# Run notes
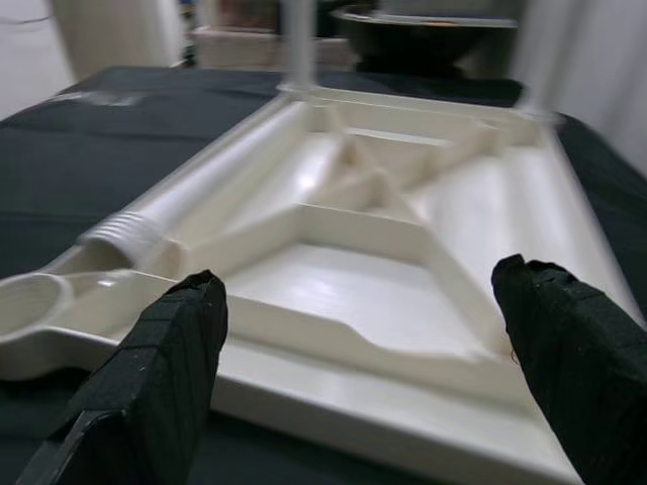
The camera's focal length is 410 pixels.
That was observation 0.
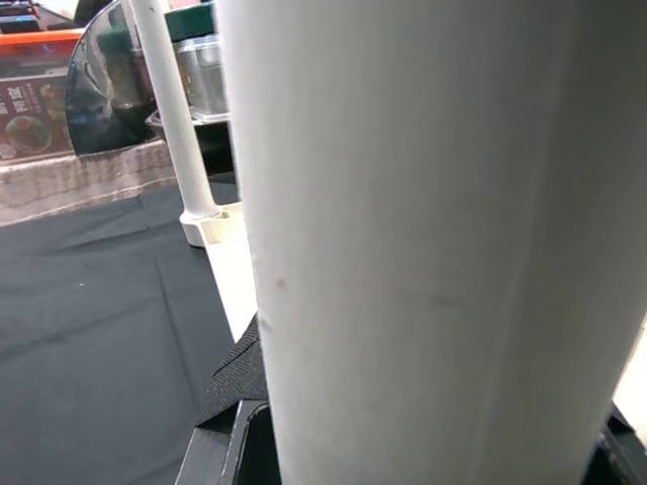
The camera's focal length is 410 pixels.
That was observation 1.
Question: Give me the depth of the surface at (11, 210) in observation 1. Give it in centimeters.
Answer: About 96.8 cm.

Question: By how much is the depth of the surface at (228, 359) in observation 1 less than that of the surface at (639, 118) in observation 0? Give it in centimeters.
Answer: 40.5 cm.

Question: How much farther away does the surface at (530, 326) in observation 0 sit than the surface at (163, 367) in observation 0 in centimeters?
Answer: About 2.1 cm.

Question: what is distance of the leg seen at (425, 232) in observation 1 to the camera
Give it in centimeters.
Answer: About 4.4 cm.

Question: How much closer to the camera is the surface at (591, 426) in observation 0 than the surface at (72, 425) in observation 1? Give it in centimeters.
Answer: 22.4 cm.

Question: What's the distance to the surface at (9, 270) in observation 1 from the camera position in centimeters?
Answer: About 50.8 cm.

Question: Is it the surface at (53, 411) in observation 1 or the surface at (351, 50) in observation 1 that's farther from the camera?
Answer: The surface at (53, 411) in observation 1.

